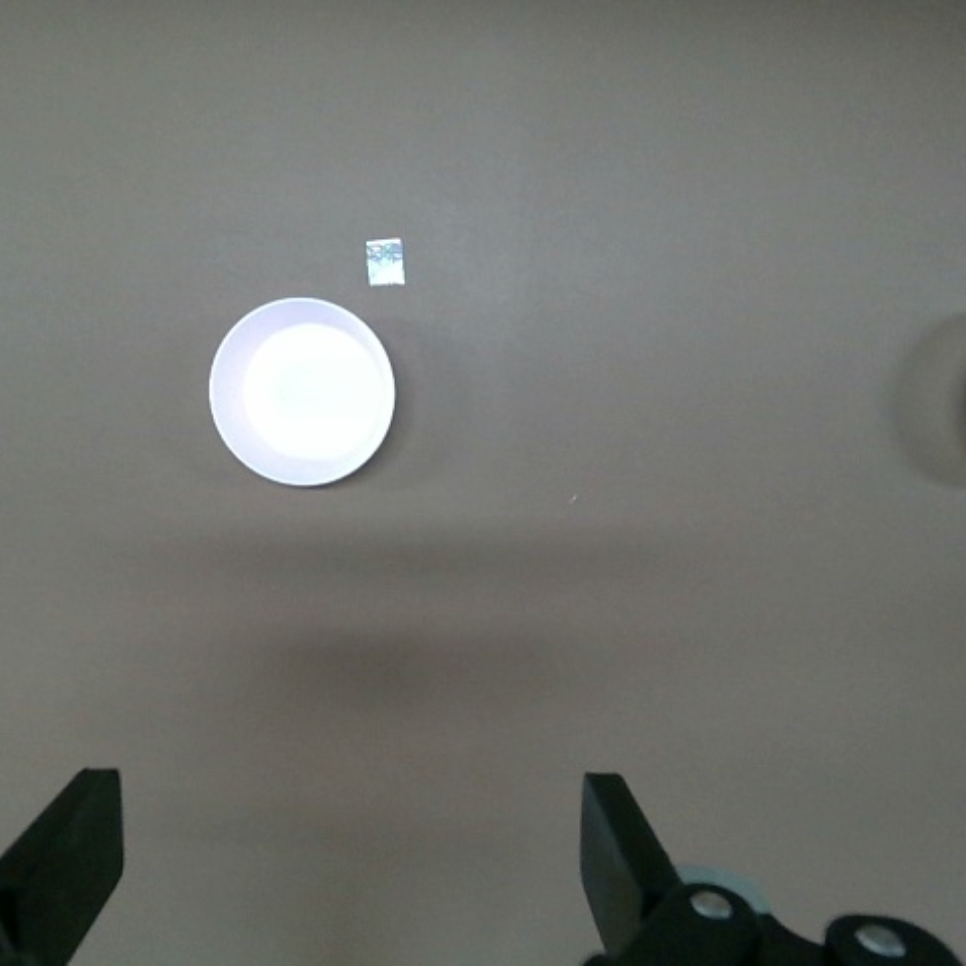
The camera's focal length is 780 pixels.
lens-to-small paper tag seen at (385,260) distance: 0.53m
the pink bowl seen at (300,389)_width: 0.12m
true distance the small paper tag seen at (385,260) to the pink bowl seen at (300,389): 0.10m
